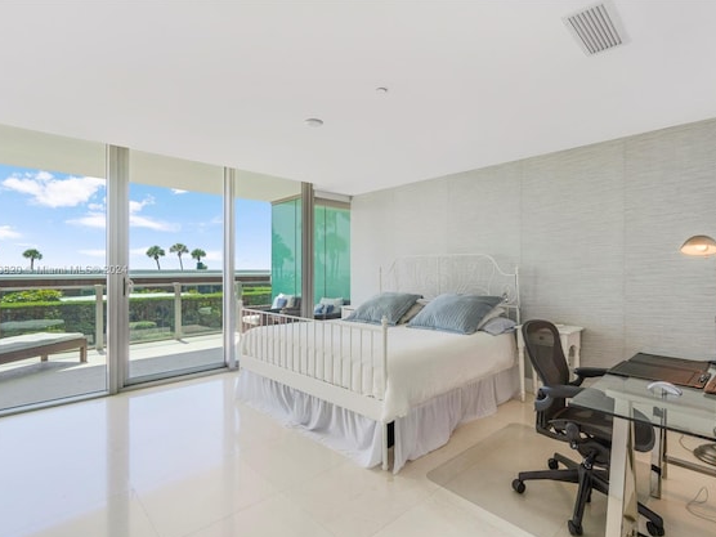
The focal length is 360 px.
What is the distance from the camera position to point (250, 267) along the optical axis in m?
4.81

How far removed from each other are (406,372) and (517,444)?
1081 millimetres

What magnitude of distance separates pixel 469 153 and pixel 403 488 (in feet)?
9.79

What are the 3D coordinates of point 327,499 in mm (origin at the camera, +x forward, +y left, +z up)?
(2015, 163, -1298)

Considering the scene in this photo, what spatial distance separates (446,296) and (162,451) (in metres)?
2.77

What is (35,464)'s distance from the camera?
2.46 metres

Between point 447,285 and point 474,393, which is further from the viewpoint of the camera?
point 447,285

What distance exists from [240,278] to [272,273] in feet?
1.75

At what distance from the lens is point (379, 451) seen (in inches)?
91.7

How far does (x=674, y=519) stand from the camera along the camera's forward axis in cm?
176

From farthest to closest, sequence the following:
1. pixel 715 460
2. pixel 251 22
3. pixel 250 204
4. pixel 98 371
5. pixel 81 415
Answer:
pixel 250 204, pixel 98 371, pixel 81 415, pixel 715 460, pixel 251 22

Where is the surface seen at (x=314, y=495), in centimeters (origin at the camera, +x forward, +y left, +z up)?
(205, 24, -130)

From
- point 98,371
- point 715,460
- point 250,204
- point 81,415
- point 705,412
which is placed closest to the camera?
point 705,412

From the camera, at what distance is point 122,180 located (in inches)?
152

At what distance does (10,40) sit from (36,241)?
2205 millimetres

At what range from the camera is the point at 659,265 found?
2818 mm

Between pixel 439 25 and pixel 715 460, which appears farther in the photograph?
pixel 715 460

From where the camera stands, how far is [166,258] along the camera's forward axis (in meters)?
4.22

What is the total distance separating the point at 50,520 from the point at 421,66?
10.3 feet

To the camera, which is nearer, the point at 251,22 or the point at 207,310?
the point at 251,22

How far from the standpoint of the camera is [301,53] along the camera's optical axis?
195 cm

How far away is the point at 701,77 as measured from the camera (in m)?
2.09

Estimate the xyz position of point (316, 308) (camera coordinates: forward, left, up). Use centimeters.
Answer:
(530, 60, -59)
